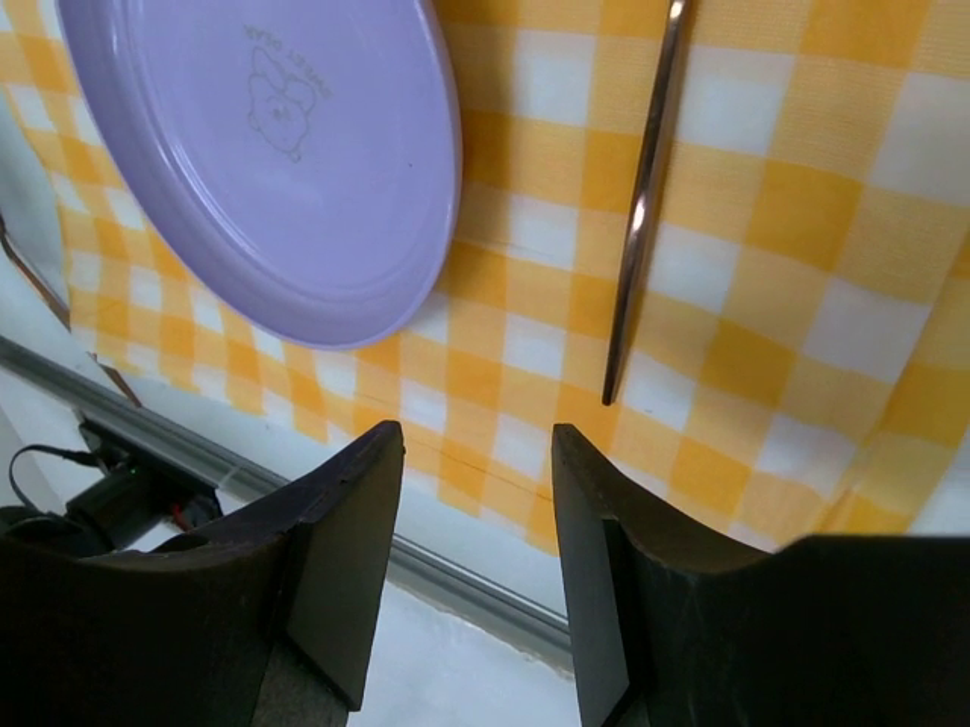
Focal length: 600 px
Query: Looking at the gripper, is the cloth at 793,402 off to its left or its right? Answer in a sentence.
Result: In this image, the cloth at 793,402 sits on the gripper's right.
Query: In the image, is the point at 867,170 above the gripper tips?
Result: Yes.
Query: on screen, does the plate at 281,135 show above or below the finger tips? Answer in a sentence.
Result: The plate at 281,135 appears above the finger tips in the image.
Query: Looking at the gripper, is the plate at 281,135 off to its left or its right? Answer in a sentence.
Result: In this image, the plate sits on the gripper's left.
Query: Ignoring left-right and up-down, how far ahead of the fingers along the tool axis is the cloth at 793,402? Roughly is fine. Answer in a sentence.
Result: For the fingertips to be even with the cloth at 793,402, the arm must advance 3 centimetres.
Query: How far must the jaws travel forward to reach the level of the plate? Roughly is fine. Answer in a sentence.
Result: The approach depth from the fingertips to the plate is about 15 centimetres.
